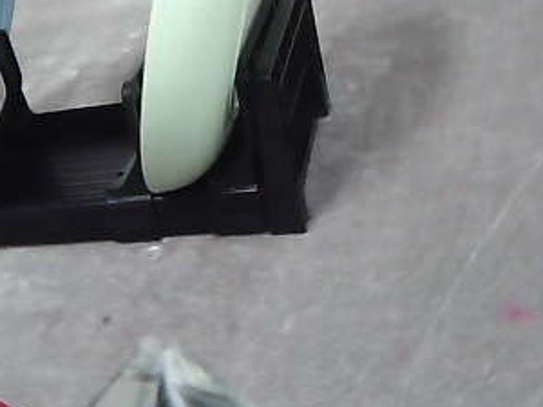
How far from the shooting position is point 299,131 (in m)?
0.39

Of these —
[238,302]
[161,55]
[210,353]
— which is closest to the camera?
[161,55]

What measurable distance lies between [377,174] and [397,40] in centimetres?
14.5

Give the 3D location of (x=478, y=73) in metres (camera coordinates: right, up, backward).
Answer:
(0.109, 0.069, -0.455)

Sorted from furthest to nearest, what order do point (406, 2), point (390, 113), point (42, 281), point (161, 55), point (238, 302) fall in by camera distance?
1. point (406, 2)
2. point (390, 113)
3. point (42, 281)
4. point (238, 302)
5. point (161, 55)

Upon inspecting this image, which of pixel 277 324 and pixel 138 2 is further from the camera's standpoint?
pixel 138 2

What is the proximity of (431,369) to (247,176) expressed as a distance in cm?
12.4

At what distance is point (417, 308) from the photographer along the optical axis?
314mm

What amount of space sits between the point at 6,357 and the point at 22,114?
0.630 feet

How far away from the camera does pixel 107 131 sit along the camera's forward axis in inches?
18.80

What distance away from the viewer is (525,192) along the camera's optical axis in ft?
1.18

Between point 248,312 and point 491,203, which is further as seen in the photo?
point 491,203

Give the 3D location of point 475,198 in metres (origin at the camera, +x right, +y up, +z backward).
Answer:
(0.086, 0.002, -0.364)

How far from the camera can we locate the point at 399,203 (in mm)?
372

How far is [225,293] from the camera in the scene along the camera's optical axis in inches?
13.52

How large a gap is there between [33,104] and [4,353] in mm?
262

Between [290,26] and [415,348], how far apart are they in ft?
0.51

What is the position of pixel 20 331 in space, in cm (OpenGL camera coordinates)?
(-11.0, -5.7, -34.8)

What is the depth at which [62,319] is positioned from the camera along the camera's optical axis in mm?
350

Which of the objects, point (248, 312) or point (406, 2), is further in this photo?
point (406, 2)

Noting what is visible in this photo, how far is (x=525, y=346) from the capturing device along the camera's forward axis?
0.29m

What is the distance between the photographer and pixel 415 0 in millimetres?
553

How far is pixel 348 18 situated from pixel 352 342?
304 millimetres
